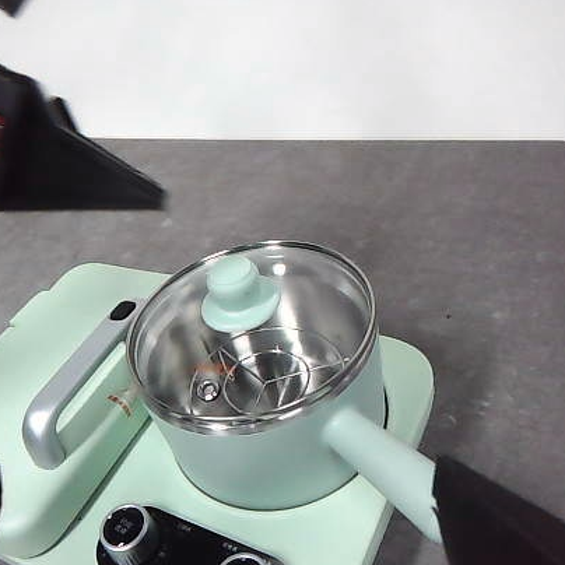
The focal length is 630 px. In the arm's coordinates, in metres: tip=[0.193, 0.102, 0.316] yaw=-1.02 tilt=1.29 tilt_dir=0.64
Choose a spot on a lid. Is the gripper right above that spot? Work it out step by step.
Lid: pixel (249, 336)
Where the gripper would land: below the image
Gap right in the image ≈ -0.024 m
Gap up in the image ≈ 0.225 m
Image right, in the arm's axes = (cos(yaw), sin(yaw)) = (cos(-1.02), sin(-1.02)) = (0.523, -0.852)
Image up, in the arm's axes = (-sin(yaw), cos(yaw)) = (0.852, 0.523)
Move = gap right · image right + gap up · image up = -0.024 · (0.523, -0.852) + 0.225 · (0.852, 0.523) = (0.179, 0.138) m
Goal = tip + move = (0.193, 0.102) + (0.179, 0.138) = (0.372, 0.240) m
Distance to move = √(0.179² + 0.138²) = 0.226 m
Lined up (within 0.02 m)? 0.226 ≥ 0.02, so no
